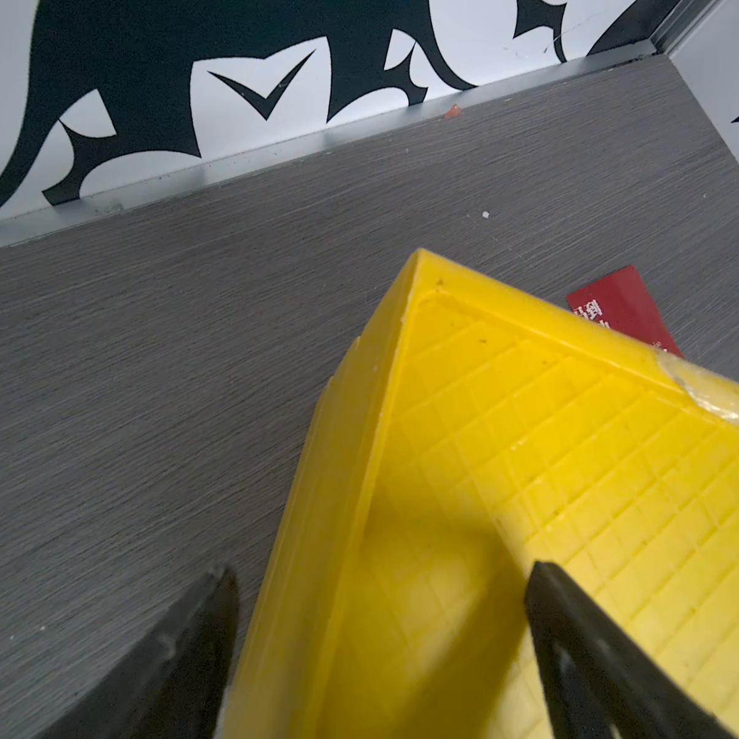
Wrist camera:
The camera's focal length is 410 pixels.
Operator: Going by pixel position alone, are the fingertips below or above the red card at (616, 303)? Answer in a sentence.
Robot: In the 2D image, the fingertips are below the red card at (616, 303).
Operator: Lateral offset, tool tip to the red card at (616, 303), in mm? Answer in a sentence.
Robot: The lateral move that lines the hand up with the red card at (616, 303) is 245 mm to the right.
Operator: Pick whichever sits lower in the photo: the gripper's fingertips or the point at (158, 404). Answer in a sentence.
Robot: The gripper's fingertips are lower in the photo.
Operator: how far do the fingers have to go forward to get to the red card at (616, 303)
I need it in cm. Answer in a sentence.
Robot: In the pointing direction, the distance still to close between the jaws and the red card at (616, 303) is 33.4 cm.
